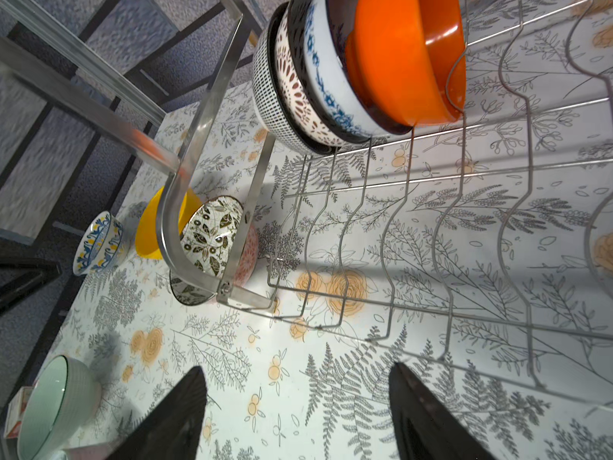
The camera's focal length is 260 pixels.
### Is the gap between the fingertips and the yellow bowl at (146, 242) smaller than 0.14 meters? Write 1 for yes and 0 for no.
0

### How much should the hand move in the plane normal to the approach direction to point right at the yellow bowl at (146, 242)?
left by 0.215 meters, down by 0.089 meters

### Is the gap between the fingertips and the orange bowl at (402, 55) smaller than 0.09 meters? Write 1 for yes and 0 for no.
0

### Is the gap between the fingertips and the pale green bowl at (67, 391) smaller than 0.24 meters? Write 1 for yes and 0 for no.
0

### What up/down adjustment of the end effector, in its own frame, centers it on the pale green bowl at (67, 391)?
down by 0.224 meters

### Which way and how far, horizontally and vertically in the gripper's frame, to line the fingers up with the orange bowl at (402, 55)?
right by 0.058 meters, up by 0.106 meters

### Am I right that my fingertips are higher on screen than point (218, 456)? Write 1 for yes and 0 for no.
1

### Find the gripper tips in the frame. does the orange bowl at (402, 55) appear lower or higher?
higher

